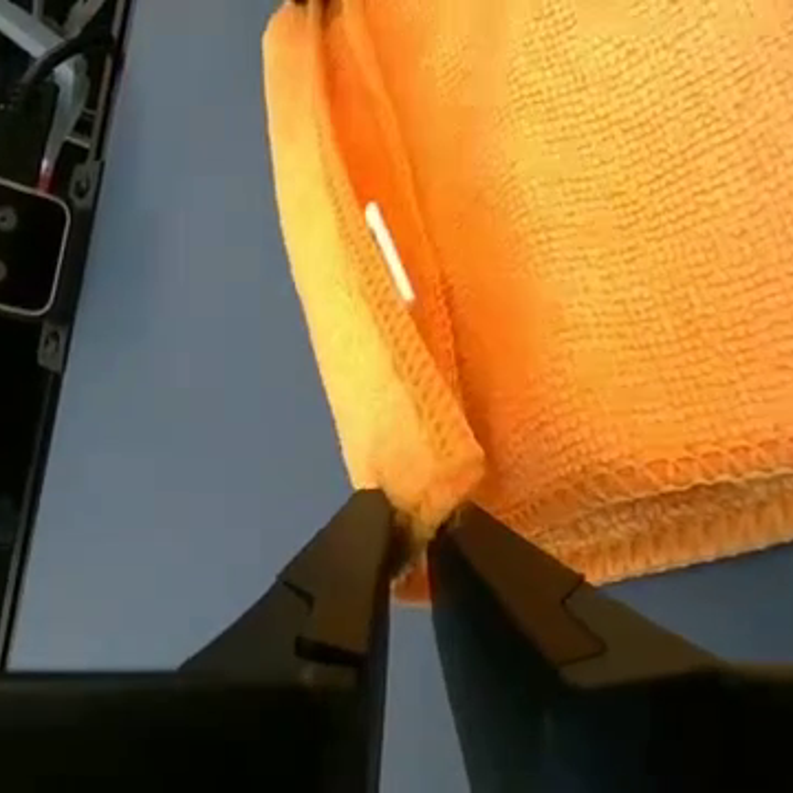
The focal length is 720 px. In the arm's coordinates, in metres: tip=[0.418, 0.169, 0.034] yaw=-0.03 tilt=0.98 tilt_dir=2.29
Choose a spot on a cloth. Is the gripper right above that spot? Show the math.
Cloth: at (699, 190)
Going straight down, the gripper lands at: (506, 536)
Offset right in the picture ≈ 0.043 m
Offset up in the picture ≈ 0.048 m
Picture right, in the arm's axes = (cos(yaw), sin(yaw)) = (cos(-0.03), sin(-0.03)) = (1.000, -0.030)
Picture up, in the arm's axes = (-sin(yaw), cos(yaw)) = (0.030, 1.000)
Move = offset right · picture right + offset up · picture up = 0.043 · (1.000, -0.030) + 0.048 · (0.030, 1.000) = (0.044, 0.047) m
New position = tip + move = (0.418, 0.169) + (0.044, 0.047) = (0.462, 0.216) m
Length of the move = √(0.044² + 0.047²) = 0.064 m
Lined up (within 0.02 m)? 0.064 ≥ 0.02, so no
